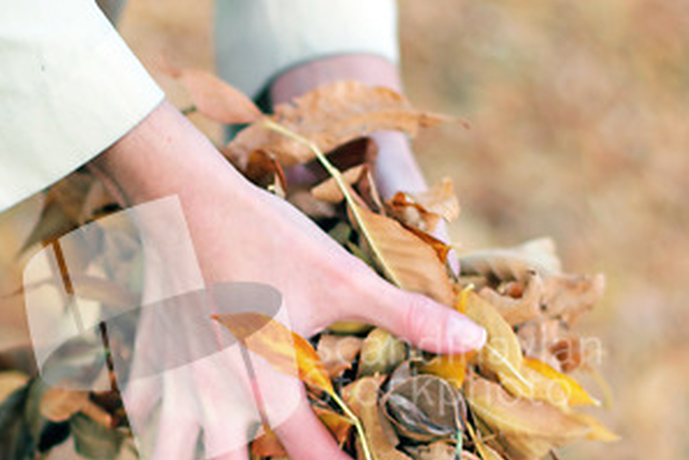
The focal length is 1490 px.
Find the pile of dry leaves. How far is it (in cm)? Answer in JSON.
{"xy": [343, 371], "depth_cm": 52.6}
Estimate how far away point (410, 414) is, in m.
0.51
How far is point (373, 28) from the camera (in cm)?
64.2
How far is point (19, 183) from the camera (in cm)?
50.5
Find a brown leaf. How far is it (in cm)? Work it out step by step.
Position in the image: (331, 121)
Opposite edges: (227, 149), (449, 119)
Apparent span = √((449 - 227)² + (149 - 119)²) = 224 px
Real span ≈ 8.6 cm
Distance = focal length × real span / apparent span = 1490 × 8.6 / 224 = 57.2 cm
